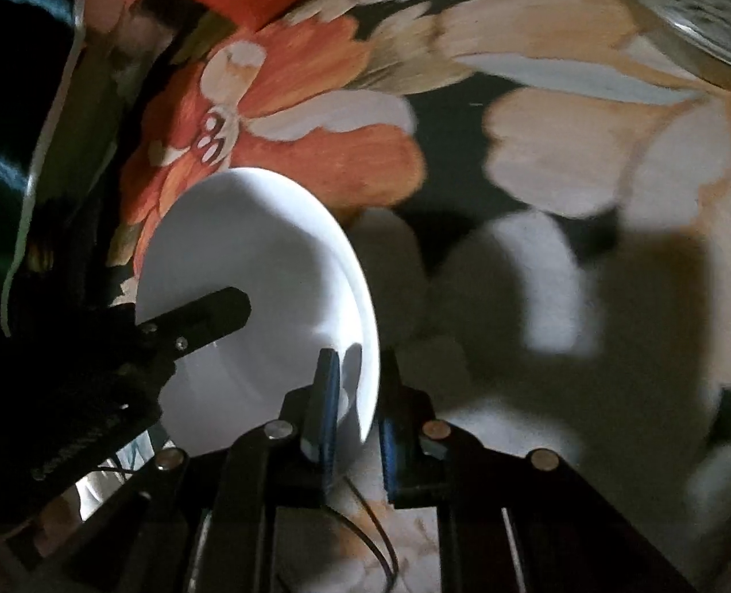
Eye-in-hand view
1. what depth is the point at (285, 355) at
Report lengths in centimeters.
14.8 cm.
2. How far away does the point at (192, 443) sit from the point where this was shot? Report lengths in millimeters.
125 mm.
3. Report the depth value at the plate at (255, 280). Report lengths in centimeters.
14.5 cm.
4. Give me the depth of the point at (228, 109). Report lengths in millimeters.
282 mm.
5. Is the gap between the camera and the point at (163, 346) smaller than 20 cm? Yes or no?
Yes.
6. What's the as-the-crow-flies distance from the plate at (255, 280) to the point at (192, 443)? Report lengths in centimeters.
7.6 cm.
